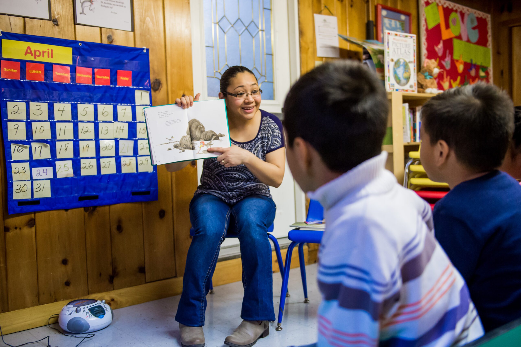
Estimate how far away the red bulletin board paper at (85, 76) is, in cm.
196.3
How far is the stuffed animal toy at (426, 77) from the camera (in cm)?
317.2
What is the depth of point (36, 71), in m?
1.84
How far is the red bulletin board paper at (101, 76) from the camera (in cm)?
201.4
